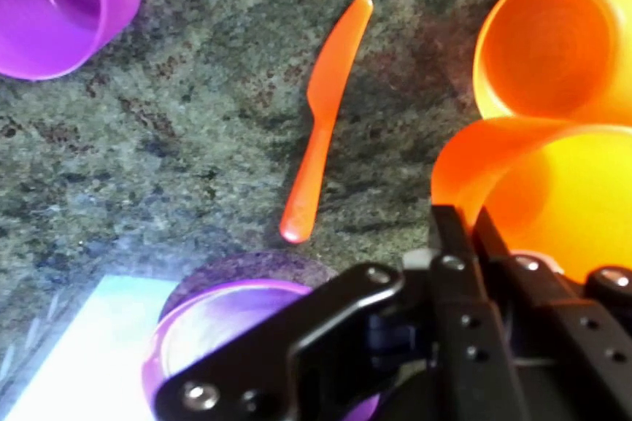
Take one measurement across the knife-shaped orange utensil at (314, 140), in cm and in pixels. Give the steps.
Physical size ≈ 16.7 cm
Opposite edges: (287, 240), (353, 1)
Size in the image = √((353 − 287)² + (240 − 1)²) = 248 px
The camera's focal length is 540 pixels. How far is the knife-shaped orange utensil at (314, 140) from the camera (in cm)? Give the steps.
Distance = focal length × physical size / size in the image = 540 × 16.7 / 248 = 36.4 cm
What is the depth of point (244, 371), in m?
0.090
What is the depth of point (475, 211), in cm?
16.1
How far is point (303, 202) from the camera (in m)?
0.371
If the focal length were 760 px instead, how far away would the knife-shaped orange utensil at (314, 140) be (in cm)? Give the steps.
Distance = focal length × physical size / size in the image = 760 × 16.7 / 248 = 51.2 cm
